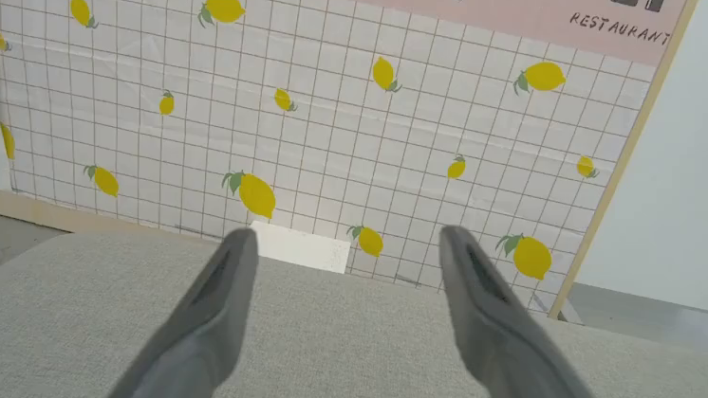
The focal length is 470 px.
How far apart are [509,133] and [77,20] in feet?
2.837

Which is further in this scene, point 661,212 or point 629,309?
point 629,309

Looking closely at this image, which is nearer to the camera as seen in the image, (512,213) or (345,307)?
(345,307)

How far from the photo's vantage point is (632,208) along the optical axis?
1123mm

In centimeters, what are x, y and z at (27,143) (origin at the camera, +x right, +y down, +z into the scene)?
(-73.3, -12.6, 98.9)

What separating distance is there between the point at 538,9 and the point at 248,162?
0.611m

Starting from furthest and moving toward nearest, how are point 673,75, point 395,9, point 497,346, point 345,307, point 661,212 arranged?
point 661,212 → point 673,75 → point 395,9 → point 345,307 → point 497,346

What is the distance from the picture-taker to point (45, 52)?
35.52 inches

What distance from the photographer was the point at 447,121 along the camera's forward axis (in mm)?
895

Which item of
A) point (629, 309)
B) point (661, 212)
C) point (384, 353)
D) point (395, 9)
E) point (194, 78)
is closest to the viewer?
point (384, 353)

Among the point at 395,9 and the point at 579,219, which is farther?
the point at 579,219

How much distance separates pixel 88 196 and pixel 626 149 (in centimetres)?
113.4

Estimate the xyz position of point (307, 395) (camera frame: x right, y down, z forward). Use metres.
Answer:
(-0.032, 0.134, 0.310)

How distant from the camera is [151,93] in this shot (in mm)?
919

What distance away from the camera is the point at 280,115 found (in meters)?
0.914

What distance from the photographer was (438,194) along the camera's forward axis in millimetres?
952

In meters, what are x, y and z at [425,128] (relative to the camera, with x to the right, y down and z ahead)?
(0.137, -0.138, 0.904)

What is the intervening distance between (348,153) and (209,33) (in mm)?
349

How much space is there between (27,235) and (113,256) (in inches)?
31.31

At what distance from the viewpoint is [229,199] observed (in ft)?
3.269

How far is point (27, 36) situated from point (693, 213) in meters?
1.526

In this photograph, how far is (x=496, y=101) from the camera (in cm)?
87.6

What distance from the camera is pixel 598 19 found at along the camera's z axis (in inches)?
32.08
